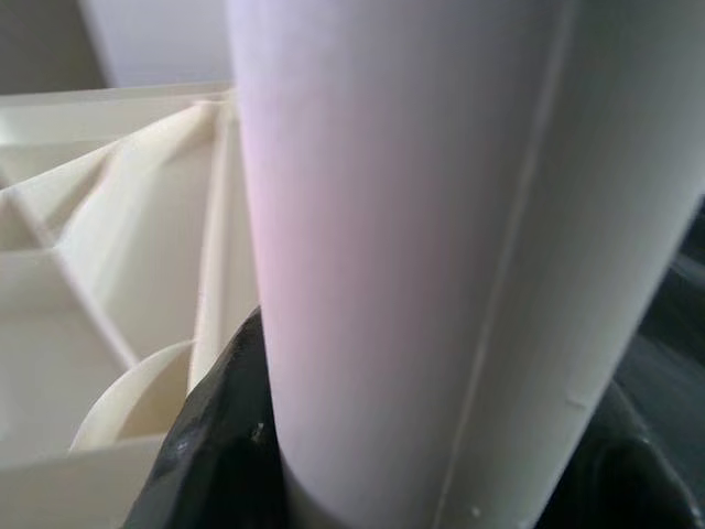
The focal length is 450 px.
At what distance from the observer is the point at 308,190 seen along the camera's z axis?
4.9cm

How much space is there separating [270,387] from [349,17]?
47 mm

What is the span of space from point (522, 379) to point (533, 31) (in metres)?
0.038

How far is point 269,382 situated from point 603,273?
1.78 inches

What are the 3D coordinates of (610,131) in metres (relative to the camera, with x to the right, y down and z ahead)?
(0.024, -0.012, 0.040)

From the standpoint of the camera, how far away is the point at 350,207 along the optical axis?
0.047 m

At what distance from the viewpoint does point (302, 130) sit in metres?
0.047

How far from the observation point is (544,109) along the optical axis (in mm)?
39

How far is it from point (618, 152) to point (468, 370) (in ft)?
0.092

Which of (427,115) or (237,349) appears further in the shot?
(237,349)

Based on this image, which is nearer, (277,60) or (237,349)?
(277,60)

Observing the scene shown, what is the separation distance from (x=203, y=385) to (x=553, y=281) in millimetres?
50

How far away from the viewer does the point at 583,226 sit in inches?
1.75

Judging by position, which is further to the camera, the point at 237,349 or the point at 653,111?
the point at 237,349

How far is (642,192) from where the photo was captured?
4.4 centimetres

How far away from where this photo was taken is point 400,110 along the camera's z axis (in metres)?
0.041

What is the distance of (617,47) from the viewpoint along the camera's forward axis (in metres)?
0.037

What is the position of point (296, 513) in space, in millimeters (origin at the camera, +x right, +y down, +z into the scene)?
(-8, 35, 62)

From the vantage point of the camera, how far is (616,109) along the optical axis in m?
0.040

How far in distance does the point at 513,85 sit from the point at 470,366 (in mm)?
31

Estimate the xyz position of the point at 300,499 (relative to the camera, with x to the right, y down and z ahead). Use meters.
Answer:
(-0.007, 0.033, 0.060)
